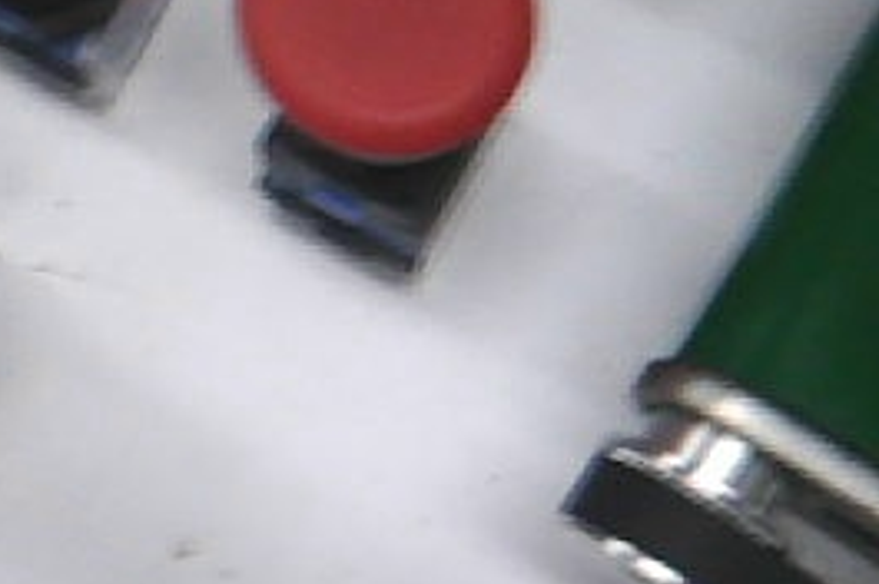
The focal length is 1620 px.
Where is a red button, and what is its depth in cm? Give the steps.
Position in the image: (386, 1)
Edge pixels: (240, 14), (532, 14)
Span in pixels = 532 - 240 = 292 px
Actual span ≈ 3.6 cm
Depth = focal length × actual span / span in pixels = 1620 × 3.6 / 292 = 20.0 cm
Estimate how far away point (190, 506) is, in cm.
26.7
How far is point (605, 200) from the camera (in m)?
0.273
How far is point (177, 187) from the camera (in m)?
0.275
